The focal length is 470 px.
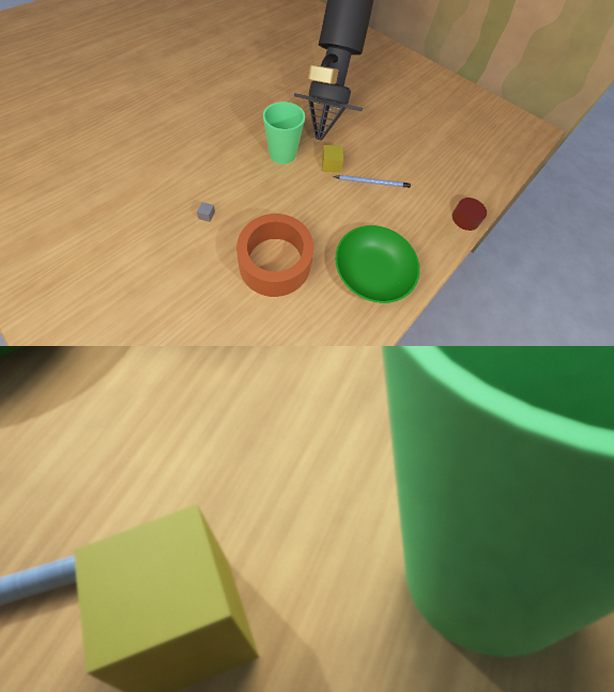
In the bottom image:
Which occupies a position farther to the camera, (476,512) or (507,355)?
(507,355)

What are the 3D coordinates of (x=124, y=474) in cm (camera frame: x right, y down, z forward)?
(-6.8, -1.6, 17.2)

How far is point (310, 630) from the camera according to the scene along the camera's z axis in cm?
13.3

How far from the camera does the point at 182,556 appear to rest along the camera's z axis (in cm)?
11.2

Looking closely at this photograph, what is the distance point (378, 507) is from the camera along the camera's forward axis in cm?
15.3

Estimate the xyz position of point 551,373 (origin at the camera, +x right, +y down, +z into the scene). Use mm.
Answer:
(55, -33, 106)

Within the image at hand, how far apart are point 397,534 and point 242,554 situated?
4.9 centimetres

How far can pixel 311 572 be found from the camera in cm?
14.3

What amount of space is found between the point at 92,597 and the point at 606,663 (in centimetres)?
12.9

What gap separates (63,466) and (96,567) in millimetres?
83

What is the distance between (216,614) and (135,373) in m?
0.143

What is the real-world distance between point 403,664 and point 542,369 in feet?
0.263

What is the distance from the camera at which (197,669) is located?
121 mm

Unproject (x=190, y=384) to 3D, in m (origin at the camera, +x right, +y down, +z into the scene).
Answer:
(-0.049, -0.057, 0.195)

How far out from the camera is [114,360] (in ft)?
0.689

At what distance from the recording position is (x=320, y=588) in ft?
0.458

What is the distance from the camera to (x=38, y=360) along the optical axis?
0.711 feet

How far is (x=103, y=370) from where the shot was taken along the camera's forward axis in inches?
8.16

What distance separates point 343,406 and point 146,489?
80mm

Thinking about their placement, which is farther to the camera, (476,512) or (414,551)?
(414,551)
